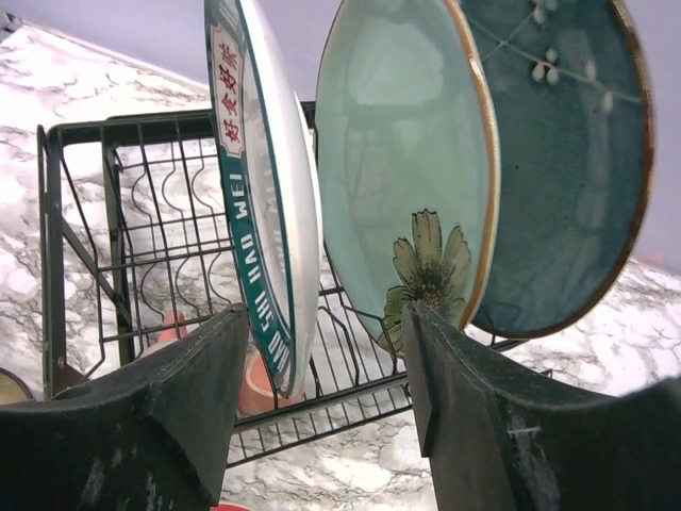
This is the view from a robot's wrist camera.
To hold on to the part of the rack at [135, 240] with a single half-width crop, which side should I cut away, right or left?
Right
If the camera panned left, would the rack at [135, 240]'s distance from the centre of the view grow?
No
